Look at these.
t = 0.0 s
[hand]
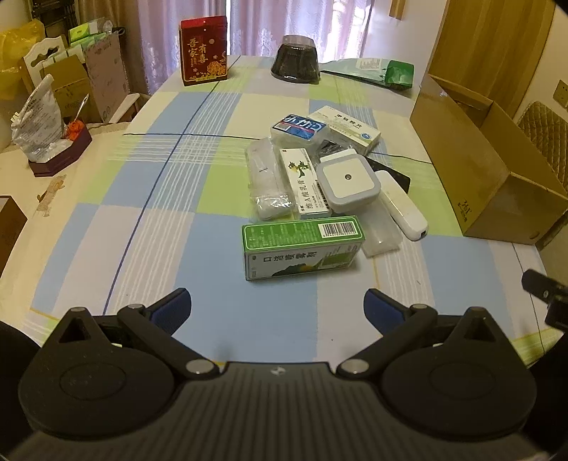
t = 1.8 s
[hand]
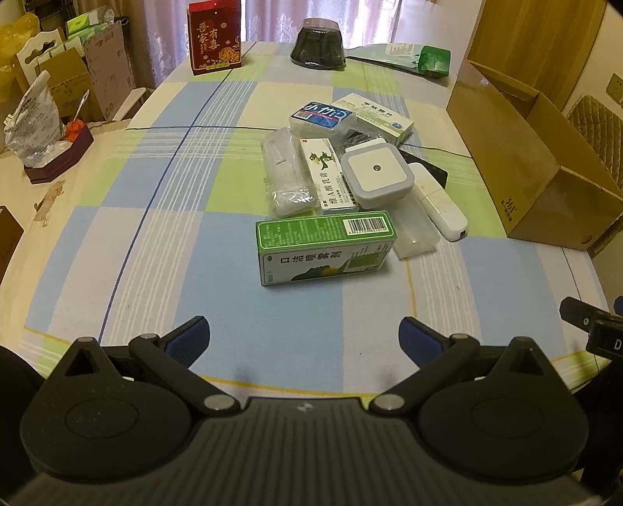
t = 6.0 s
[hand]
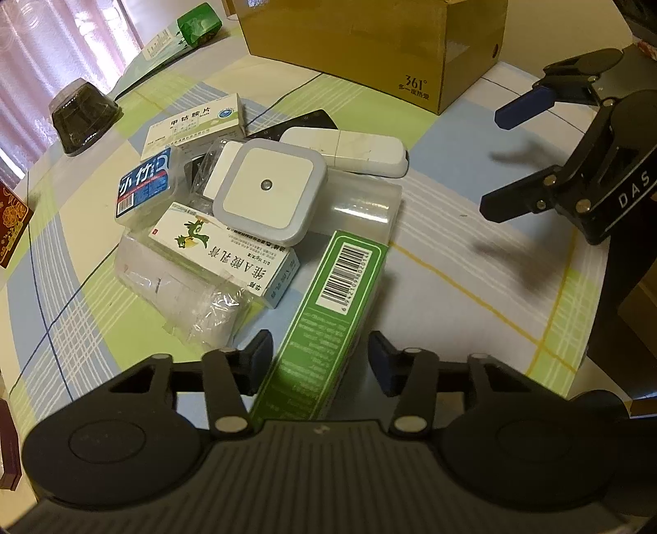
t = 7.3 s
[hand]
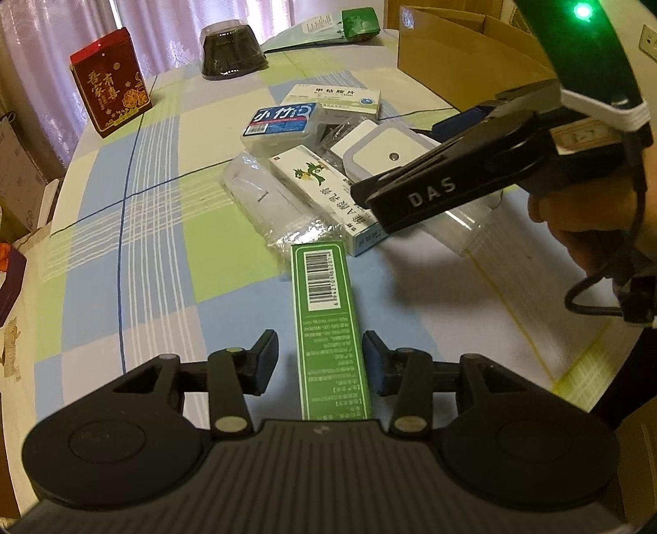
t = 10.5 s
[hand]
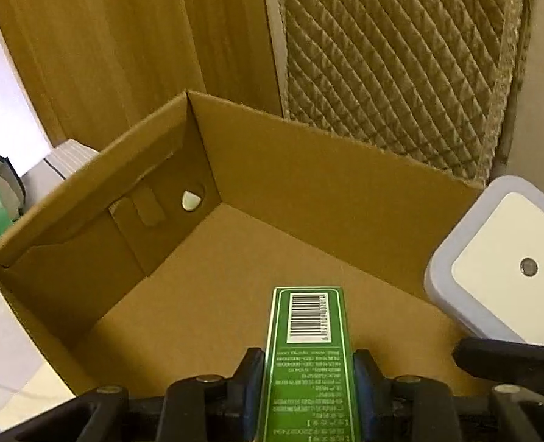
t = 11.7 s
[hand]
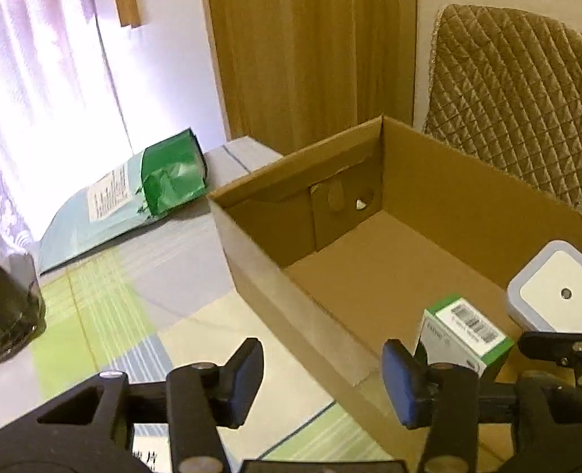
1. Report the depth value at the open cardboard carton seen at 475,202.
From the lens, the open cardboard carton seen at 475,202 is about 37.3 centimeters away.
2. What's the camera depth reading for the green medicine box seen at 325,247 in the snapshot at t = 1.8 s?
The distance from the camera to the green medicine box seen at 325,247 in the snapshot at t = 1.8 s is 22.4 centimeters.
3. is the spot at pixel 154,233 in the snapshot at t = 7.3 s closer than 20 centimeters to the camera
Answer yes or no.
No
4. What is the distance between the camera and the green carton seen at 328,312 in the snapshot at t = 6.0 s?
From the look of it, the green carton seen at 328,312 in the snapshot at t = 6.0 s is 14.4 centimeters from the camera.
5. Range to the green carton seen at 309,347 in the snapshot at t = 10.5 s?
The range from the camera to the green carton seen at 309,347 in the snapshot at t = 10.5 s is 14.4 centimeters.
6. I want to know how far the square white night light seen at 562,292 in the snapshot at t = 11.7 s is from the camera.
The square white night light seen at 562,292 in the snapshot at t = 11.7 s is at a depth of 21.3 centimeters.
